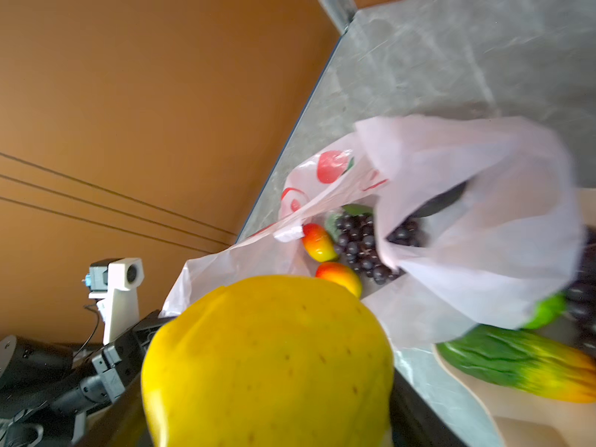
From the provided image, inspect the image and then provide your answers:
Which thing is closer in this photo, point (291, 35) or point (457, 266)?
point (457, 266)

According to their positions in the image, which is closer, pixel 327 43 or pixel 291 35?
pixel 291 35

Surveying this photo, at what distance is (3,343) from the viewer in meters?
0.231

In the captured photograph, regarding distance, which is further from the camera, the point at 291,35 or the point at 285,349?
the point at 291,35

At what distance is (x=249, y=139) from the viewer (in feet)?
2.101

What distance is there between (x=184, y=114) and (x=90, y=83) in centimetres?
16.9

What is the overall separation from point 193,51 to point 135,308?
1.554ft

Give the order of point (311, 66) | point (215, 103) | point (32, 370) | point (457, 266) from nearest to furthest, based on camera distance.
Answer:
point (457, 266) < point (32, 370) < point (215, 103) < point (311, 66)

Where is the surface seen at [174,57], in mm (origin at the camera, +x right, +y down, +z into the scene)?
(-249, -312, 472)

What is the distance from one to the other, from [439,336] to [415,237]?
158 millimetres

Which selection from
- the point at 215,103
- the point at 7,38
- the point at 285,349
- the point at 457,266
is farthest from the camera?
the point at 215,103

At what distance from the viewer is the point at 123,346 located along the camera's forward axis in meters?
0.242

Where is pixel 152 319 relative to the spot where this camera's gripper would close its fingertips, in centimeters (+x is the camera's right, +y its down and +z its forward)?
(-15.7, 5.5, 17.9)

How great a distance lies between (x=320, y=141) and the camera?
56.8cm

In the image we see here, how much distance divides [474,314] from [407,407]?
185 millimetres

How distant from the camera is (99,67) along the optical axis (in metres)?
0.409

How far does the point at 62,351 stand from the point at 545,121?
0.621 metres

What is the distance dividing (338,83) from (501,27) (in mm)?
281

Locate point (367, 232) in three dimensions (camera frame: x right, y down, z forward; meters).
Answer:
(0.103, 0.013, 0.396)

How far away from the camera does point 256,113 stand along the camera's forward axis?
0.624m

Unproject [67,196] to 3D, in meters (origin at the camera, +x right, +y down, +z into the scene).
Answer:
(-0.459, -0.050, 0.455)

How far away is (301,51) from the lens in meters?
0.634

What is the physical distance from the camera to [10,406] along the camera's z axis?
0.712 ft

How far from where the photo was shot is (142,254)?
23.24 inches

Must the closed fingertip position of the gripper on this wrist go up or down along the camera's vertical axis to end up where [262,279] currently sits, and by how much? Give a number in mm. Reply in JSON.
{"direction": "up", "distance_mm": 30}

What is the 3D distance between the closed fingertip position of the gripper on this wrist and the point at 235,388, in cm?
4.4

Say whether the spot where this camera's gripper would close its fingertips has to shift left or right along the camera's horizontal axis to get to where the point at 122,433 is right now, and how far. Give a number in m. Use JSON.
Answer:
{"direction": "left", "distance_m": 0.030}
